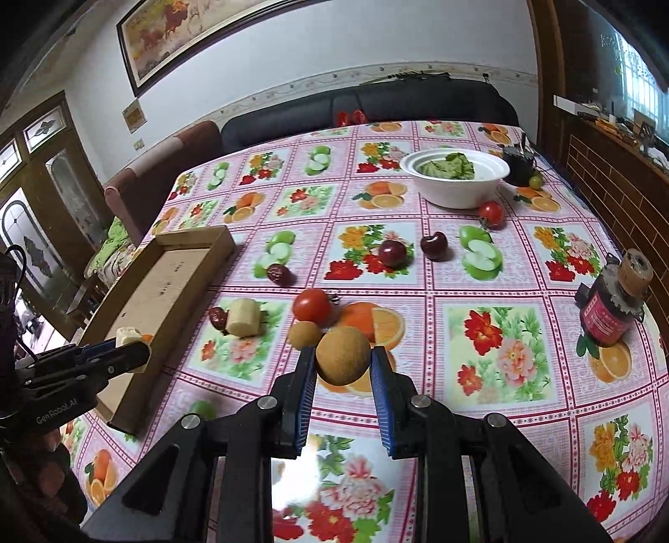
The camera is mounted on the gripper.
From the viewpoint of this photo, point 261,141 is 138.2 centimeters away.
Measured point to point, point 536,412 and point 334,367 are 16.2 centimeters apart.
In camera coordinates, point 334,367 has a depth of 11.0 centimeters.
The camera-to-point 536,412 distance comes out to 13.4 centimeters.
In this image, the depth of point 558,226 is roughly 24.2 centimeters.
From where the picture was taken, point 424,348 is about 19.7 centimeters away.
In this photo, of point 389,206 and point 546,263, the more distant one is point 389,206.
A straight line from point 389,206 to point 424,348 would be 21.4 centimeters long.
